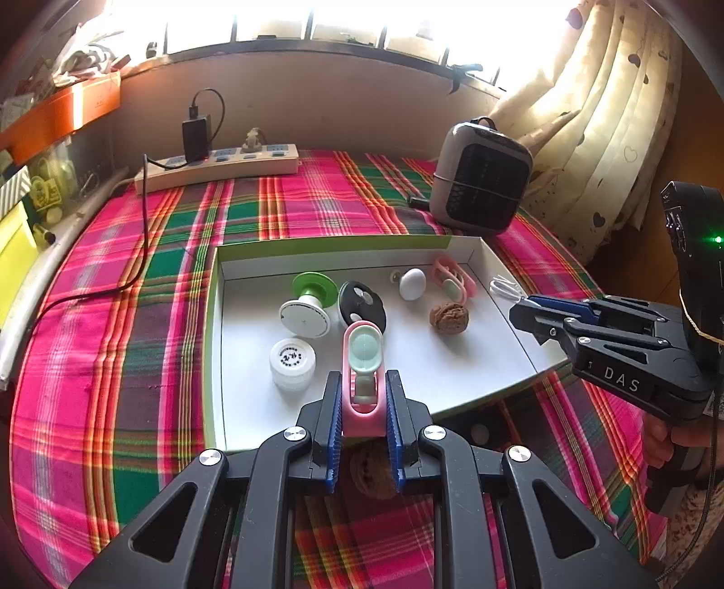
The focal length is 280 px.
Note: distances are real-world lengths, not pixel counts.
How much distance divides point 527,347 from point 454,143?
218mm

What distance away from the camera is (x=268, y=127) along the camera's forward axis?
417 mm

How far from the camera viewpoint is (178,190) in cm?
29.5

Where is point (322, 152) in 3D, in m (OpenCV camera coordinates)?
(-0.069, -0.276, 0.437)

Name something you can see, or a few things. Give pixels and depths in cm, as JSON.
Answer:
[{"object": "pink clip", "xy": [363, 367], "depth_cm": 10.9}, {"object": "walnut", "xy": [448, 318], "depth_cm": 19.0}, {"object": "plaid cloth", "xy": [136, 363], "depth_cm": 14.4}, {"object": "black disc", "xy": [362, 303], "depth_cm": 18.6}, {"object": "power strip", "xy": [217, 170], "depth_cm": 31.1}, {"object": "white cap", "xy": [292, 365], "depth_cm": 14.8}]

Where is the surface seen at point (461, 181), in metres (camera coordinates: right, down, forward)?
(0.110, -0.139, 0.270)

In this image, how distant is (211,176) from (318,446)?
1.243 ft

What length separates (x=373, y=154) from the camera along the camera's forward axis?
0.475 m

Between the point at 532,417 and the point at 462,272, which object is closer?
the point at 532,417

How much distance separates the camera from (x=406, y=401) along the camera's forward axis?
0.095 m

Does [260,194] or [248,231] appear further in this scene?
[260,194]

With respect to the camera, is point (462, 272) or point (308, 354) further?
point (462, 272)

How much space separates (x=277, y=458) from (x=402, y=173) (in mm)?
458

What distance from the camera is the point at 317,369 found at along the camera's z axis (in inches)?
6.66

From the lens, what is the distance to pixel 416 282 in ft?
0.689

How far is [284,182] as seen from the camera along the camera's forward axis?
33.1cm

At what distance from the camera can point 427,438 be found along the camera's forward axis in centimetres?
7.5

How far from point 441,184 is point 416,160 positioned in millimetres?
273
